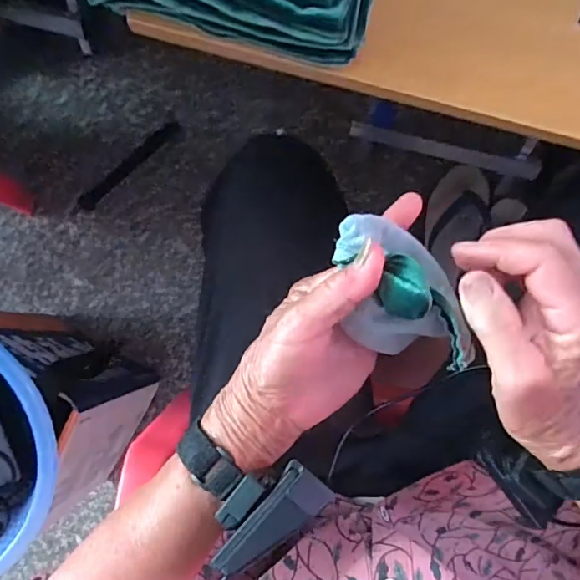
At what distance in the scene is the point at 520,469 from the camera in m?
0.316

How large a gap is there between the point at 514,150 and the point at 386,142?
0.186 metres

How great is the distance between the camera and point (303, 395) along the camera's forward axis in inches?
11.96

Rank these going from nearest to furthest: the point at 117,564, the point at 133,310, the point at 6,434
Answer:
the point at 117,564, the point at 6,434, the point at 133,310

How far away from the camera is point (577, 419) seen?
27.1 cm

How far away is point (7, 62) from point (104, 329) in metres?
0.415

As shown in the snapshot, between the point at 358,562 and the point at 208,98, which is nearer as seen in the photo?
the point at 358,562

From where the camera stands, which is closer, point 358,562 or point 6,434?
point 358,562

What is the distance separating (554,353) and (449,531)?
18.0 cm

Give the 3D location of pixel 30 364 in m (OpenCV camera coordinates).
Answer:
(-0.274, 0.084, 0.543)

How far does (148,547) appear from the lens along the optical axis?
11.05 inches

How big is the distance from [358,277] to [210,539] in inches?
7.08

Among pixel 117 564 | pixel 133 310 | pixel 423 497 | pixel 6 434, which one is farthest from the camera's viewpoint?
pixel 133 310

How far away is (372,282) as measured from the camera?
0.271 m

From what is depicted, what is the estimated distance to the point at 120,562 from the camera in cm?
27.7

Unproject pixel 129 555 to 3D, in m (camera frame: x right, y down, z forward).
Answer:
(-0.094, 0.157, 0.278)

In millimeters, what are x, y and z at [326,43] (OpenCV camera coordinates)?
(23, -143, 332)

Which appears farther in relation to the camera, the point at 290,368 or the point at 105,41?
the point at 105,41

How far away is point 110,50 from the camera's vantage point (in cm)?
85.7

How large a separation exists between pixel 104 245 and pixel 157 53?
301 millimetres

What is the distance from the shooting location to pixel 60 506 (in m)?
0.570

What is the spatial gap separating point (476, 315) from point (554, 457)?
106 millimetres

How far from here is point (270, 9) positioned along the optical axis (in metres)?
0.331
